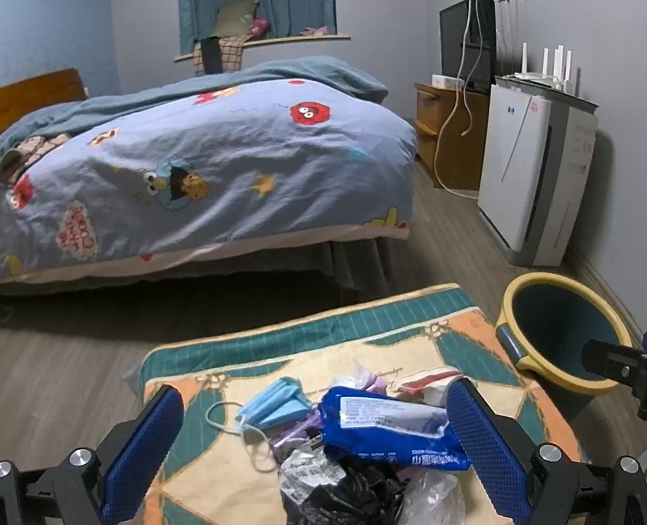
Comparing how far point x=302, y=515 and point x=454, y=152 are from the camera, the farther is point x=454, y=152.
The depth of point x=452, y=166 is 1.46 m.
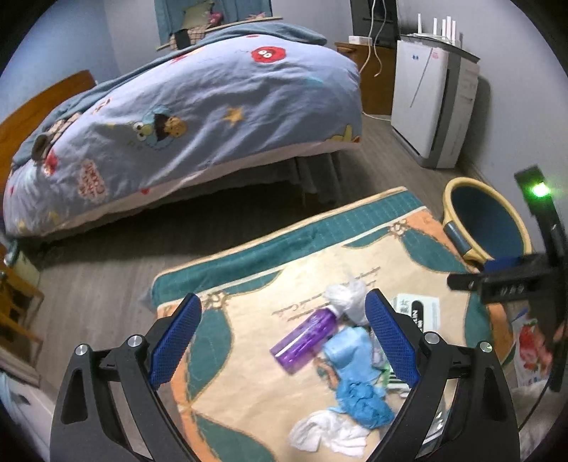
Comparing how far point x=247, y=107 and point x=108, y=322 are from the camera, the farther is point x=108, y=322.
The depth of point x=180, y=108 is 0.41 m.
